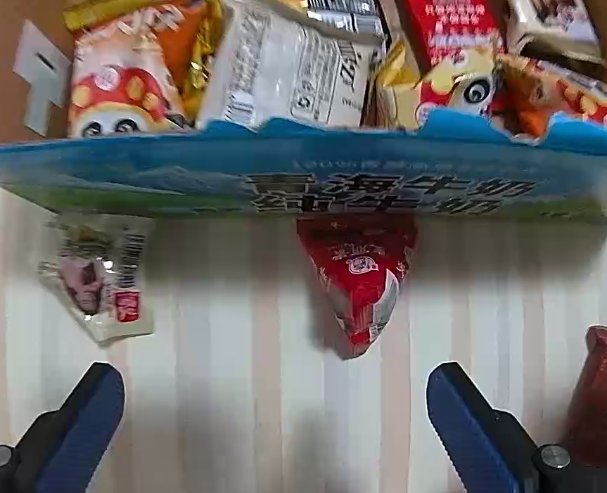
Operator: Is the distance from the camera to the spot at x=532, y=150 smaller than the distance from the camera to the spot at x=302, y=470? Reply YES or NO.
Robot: YES.
